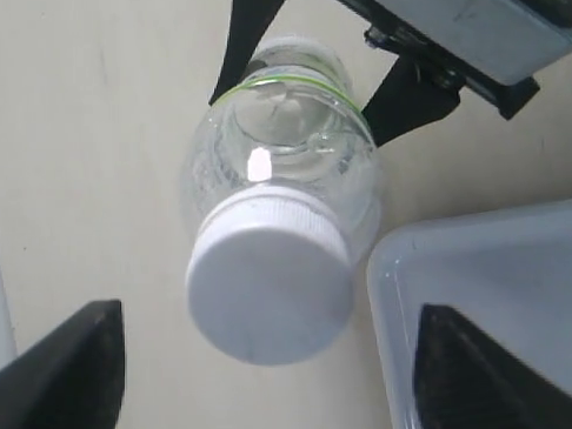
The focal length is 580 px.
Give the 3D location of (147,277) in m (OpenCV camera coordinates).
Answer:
(-0.096, 0.044, 0.401)

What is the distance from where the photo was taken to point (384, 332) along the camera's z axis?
33.2 centimetres

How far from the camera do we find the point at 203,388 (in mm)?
387

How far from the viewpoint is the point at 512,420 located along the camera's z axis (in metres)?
0.08

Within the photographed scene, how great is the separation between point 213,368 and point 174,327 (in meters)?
0.04

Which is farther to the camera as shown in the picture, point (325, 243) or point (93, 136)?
point (93, 136)

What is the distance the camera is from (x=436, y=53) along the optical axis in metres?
0.24

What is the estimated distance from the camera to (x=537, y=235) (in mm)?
305

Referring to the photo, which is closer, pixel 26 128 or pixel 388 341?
pixel 388 341

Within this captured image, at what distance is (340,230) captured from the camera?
133mm

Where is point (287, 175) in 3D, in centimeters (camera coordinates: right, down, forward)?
(0.1, -1.1, 16.7)

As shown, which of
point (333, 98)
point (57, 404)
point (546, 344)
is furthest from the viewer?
point (546, 344)

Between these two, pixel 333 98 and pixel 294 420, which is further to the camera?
pixel 294 420

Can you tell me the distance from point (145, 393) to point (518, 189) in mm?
275

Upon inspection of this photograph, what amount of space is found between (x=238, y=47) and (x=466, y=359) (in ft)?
0.64

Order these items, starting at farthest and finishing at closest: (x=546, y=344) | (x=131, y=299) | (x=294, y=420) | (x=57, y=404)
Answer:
1. (x=131, y=299)
2. (x=294, y=420)
3. (x=546, y=344)
4. (x=57, y=404)

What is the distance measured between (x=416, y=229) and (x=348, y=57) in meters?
0.11

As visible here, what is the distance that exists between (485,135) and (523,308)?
3.66 inches

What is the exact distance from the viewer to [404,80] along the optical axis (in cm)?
25.3

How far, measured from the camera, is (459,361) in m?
0.10

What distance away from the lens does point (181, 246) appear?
0.39 m

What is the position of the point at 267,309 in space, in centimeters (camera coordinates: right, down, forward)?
(-0.4, 2.1, 12.8)

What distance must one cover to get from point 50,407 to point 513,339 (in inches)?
10.90
